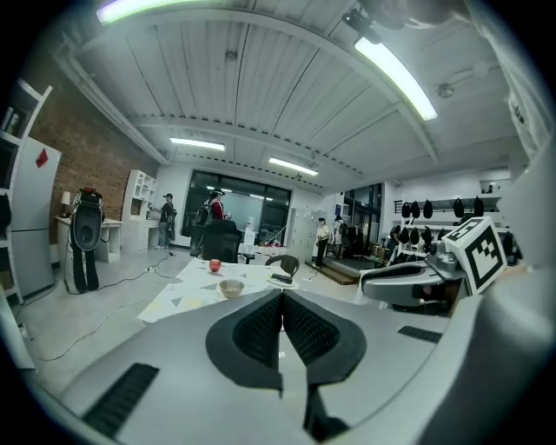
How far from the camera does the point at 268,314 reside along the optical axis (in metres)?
0.084

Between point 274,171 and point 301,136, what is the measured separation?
1940 mm

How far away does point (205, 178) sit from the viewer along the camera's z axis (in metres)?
3.937

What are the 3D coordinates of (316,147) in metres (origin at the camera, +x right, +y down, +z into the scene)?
(0.773, -1.655, 2.524)

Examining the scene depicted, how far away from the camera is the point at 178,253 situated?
2945mm

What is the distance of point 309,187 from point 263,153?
2.185 meters

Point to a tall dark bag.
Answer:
(83, 244)

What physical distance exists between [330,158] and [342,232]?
2674 millimetres

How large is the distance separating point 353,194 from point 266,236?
371.8 cm

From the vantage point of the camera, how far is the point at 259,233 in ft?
14.300

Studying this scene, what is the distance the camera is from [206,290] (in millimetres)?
528

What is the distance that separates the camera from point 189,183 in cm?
365.6

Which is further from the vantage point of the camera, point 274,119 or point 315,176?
point 315,176

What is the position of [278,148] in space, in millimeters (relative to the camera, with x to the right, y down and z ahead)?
(-42, -1562, 2462)

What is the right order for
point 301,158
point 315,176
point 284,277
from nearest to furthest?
point 284,277 < point 301,158 < point 315,176

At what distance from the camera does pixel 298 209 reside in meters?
4.198

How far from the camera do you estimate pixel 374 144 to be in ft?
6.478

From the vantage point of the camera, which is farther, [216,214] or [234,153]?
[234,153]

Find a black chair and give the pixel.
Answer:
(282,263)
